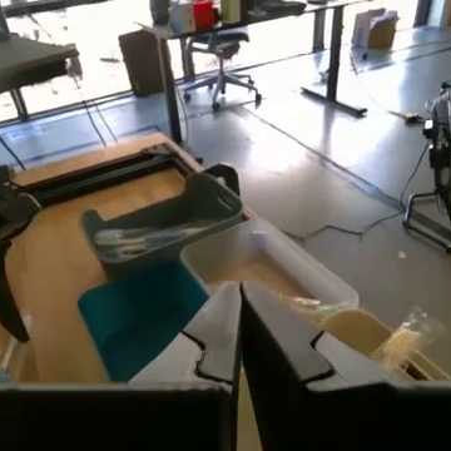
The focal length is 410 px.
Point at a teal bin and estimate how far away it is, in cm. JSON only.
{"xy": [140, 307], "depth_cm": 49.4}
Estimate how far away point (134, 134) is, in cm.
310.7
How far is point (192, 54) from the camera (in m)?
3.718
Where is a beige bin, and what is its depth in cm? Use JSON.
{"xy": [352, 325], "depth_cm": 37.3}
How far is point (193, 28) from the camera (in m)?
2.212
